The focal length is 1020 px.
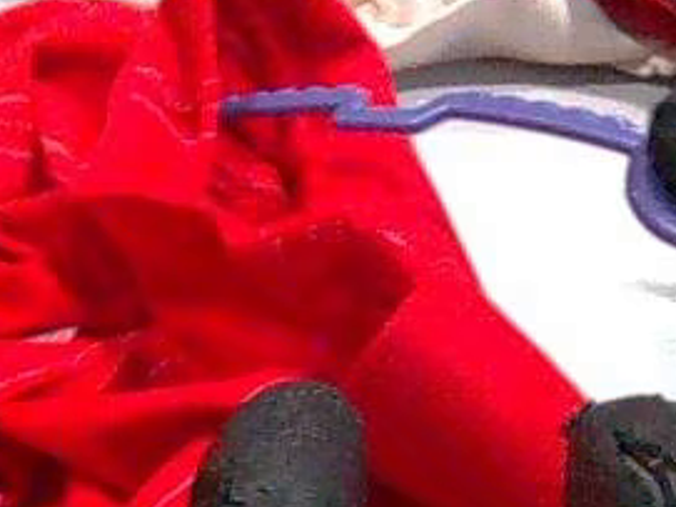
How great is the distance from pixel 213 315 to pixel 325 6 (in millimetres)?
117

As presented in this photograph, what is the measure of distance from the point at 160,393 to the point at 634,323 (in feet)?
0.409

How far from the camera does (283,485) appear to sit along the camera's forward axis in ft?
0.247

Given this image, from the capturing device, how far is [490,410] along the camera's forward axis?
0.440 ft

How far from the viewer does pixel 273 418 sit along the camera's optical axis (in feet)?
0.281

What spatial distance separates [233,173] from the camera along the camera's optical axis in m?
0.244

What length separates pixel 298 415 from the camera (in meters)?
0.087

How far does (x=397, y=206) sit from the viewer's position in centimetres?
23.3

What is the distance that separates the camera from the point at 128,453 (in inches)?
6.34

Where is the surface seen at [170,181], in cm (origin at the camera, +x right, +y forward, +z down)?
(-3.5, 21.6, -1.4)

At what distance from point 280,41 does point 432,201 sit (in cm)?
7.3

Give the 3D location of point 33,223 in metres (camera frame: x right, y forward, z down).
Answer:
(-0.063, 0.215, -0.006)

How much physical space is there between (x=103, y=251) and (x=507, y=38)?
0.172 m

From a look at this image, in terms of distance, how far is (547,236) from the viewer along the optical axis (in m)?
0.273

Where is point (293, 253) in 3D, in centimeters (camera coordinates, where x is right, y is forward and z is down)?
(-0.8, 17.7, 0.0)

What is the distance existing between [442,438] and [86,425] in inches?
2.44

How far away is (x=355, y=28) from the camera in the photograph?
0.276 m
